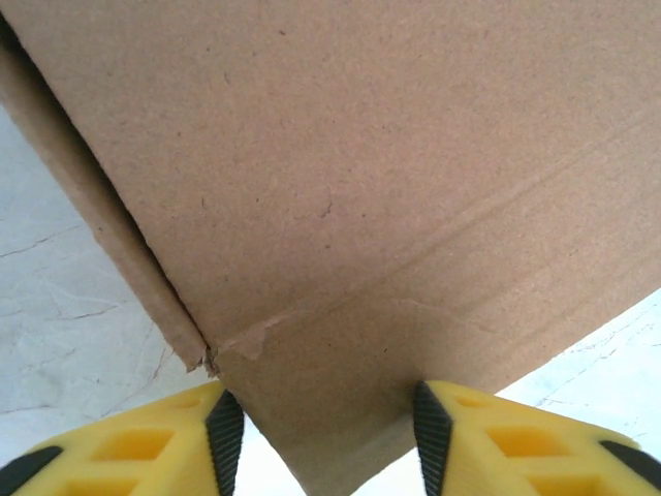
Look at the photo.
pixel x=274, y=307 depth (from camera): 3 in
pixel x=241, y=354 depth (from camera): 3 in
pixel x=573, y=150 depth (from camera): 3 in
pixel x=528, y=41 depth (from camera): 3 in
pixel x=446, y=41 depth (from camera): 3 in
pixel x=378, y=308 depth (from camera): 3 in
